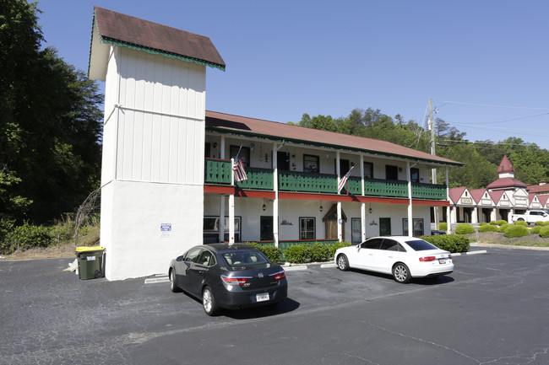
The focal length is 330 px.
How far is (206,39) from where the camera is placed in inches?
604

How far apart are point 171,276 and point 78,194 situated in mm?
26310

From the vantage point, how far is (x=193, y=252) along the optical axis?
30.2ft

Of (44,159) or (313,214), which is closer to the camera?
(313,214)

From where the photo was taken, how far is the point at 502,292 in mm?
10055

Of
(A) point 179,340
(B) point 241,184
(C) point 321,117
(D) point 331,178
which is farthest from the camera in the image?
(C) point 321,117

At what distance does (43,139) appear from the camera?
25.9 m

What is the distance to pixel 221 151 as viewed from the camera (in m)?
14.9

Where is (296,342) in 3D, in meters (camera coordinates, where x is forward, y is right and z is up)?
(5.95, 0.39, -2.87)

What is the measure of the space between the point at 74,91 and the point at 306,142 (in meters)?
30.0

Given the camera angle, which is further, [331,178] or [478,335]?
[331,178]

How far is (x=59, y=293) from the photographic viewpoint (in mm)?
9852

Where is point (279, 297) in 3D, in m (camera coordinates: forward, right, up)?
(7.66, 0.11, -2.65)

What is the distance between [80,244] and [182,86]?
12.2 metres

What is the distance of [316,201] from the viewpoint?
64.5 ft

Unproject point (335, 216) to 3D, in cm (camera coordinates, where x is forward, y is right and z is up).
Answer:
(1994, 368, -203)

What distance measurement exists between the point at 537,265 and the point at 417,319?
504 inches

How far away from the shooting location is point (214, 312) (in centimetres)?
757

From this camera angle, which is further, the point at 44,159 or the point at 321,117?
the point at 321,117

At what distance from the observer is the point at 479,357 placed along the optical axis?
519 centimetres

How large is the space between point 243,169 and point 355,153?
8.08 m

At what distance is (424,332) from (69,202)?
30403mm

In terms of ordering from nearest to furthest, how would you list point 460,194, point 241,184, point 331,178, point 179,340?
point 179,340, point 241,184, point 331,178, point 460,194
